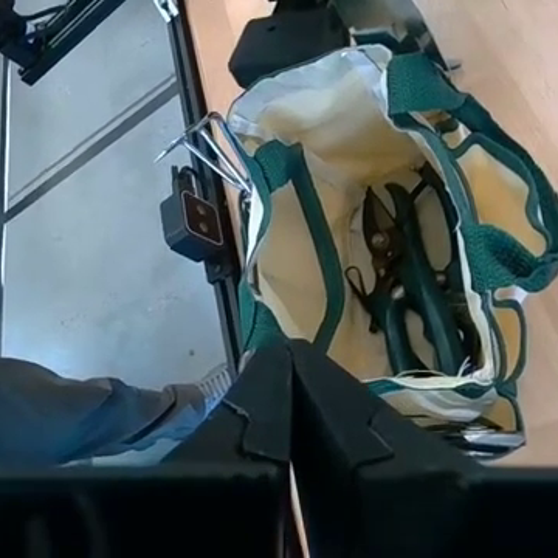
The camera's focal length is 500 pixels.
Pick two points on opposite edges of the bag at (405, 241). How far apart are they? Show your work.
Real size ≈ 14.3 cm
Opposite edges: (251, 204), (554, 278)
Apparent size = sqrt((554 - 251)^2 + (278 - 204)^2) = 312 px
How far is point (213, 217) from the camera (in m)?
0.429
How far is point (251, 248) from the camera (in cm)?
25.9
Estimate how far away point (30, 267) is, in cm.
215.2
